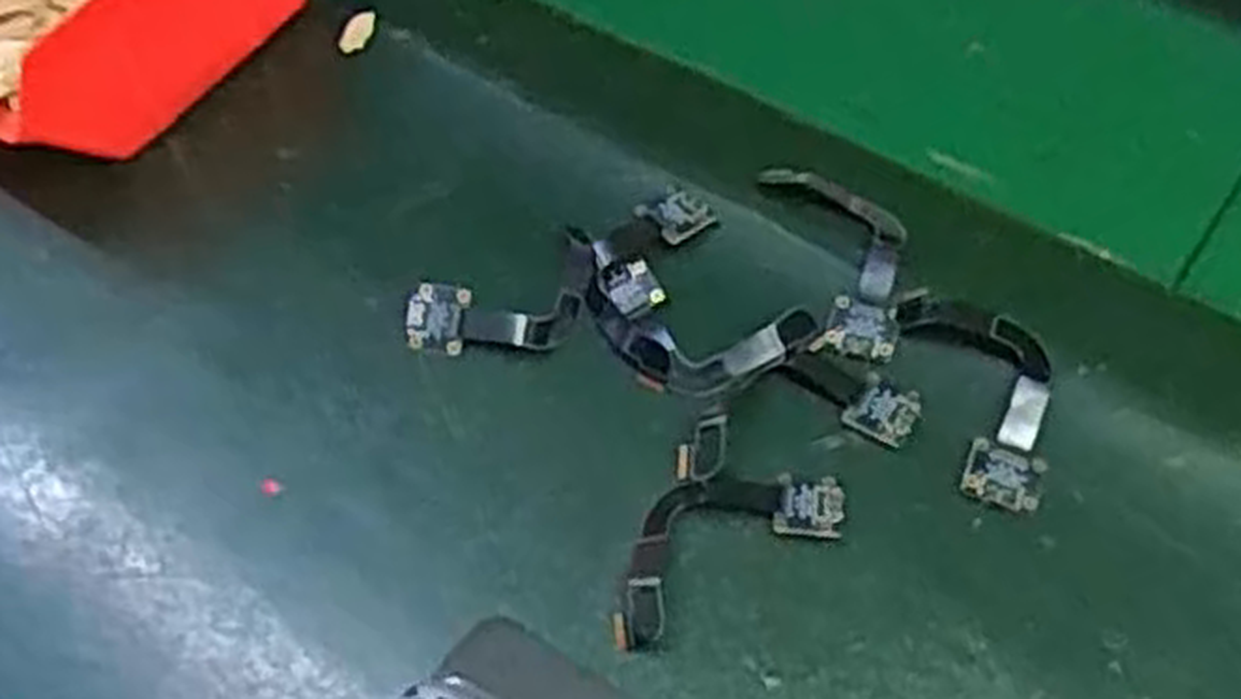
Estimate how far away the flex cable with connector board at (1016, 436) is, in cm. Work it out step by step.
Edges: (953, 298), (1033, 512)
True size ≈ 6.6 cm
Size in the image = sqrt((1033 - 953)^2 + (512 - 298)^2) = 228 px
Focal length ≈ 1290 px
Depth = focal length * true size / size in the image = 1290 * 6.6 / 228 = 37.3 cm
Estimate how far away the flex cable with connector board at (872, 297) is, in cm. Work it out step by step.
Edges: (815, 173), (877, 362)
True size ≈ 6.4 cm
Size in the image = sqrt((877 - 815)^2 + (362 - 173)^2) = 199 px
Depth = focal length * true size / size in the image = 1290 * 6.4 / 199 = 41.5 cm
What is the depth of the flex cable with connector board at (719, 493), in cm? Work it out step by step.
Edges: (725, 418), (611, 621)
True size ≈ 6.4 cm
Size in the image = sqrt((725 - 611)^2 + (621 - 418)^2) = 233 px
Depth = focal length * true size / size in the image = 1290 * 6.4 / 233 = 35.4 cm
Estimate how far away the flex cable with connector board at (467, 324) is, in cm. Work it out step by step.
Edges: (404, 335), (596, 269)
True size ≈ 6.4 cm
Size in the image = sqrt((596 - 404)^2 + (335 - 269)^2) = 203 px
Depth = focal length * true size / size in the image = 1290 * 6.4 / 203 = 40.7 cm
